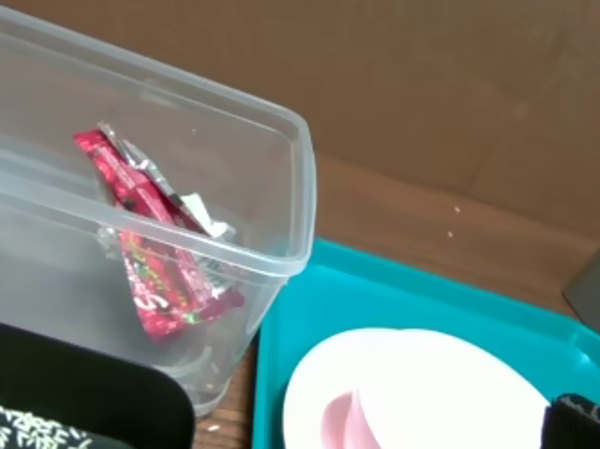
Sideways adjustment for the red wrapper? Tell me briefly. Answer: It comes to 37 mm to the left.
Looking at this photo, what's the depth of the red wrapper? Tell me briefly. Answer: I'd say 252 mm.
